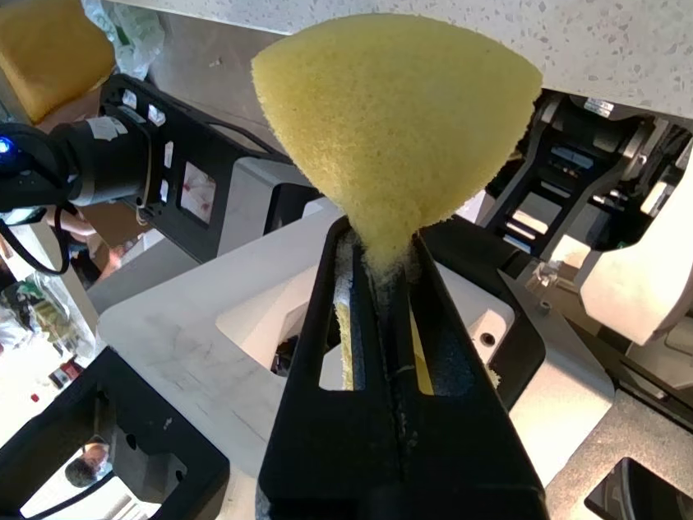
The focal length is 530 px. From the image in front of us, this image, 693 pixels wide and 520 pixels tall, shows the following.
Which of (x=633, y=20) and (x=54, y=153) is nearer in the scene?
(x=633, y=20)

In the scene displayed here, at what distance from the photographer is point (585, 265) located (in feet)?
3.44

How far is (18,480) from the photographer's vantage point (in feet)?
0.79

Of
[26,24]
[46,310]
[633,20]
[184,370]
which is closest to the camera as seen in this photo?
[633,20]

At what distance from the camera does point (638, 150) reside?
954mm

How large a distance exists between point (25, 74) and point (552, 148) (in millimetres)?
1838

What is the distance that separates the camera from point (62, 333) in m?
1.56

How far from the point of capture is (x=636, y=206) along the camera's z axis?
1.00 meters

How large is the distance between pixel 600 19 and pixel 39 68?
214.6 centimetres

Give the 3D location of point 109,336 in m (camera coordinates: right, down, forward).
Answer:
(-0.123, 0.040, 0.270)

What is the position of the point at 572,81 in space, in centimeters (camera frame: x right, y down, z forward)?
(10.8, -8.6, 25.7)

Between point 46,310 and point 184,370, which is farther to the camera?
point 46,310

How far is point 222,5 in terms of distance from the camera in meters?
0.38

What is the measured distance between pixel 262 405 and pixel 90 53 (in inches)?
84.10

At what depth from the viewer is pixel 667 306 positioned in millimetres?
975

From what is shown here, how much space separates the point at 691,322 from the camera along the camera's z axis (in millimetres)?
1181

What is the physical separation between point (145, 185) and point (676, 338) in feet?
3.63

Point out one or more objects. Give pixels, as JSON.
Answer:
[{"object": "sponge", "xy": [398, 113]}]
